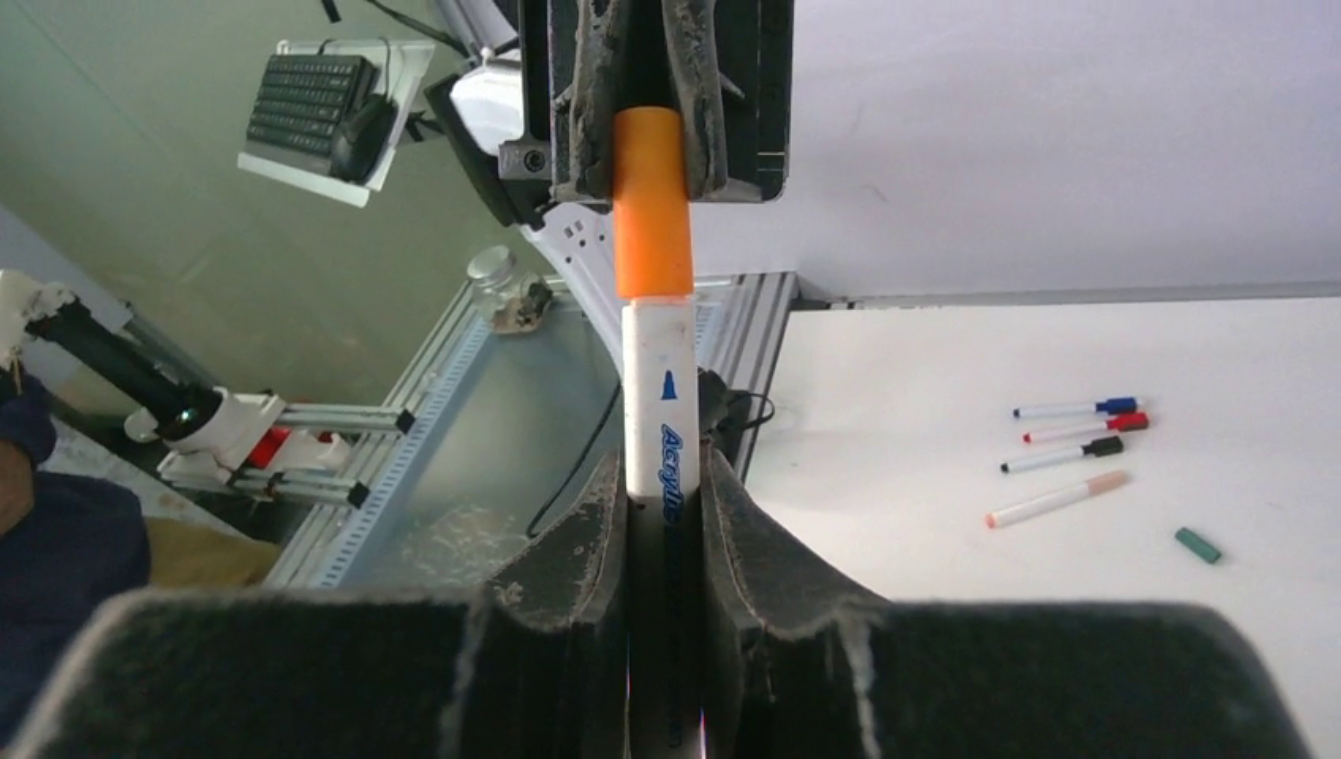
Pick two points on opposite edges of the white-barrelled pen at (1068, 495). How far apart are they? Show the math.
Physical size ≈ 13.0 cm
Edge pixels: (986, 523), (1129, 475)
Apparent size = √((1129 - 986)² + (523 - 475)²) = 151 px
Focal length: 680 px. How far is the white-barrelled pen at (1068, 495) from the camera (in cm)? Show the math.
Depth = focal length · physical size / apparent size = 680 · 13.0 / 151 = 58.5 cm
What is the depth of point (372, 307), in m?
1.878
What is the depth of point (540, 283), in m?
1.038
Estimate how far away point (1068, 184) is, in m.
0.709
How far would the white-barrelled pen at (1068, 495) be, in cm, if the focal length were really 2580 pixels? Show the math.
Depth = focal length · physical size / apparent size = 2580 · 13.0 / 151 = 222.1 cm
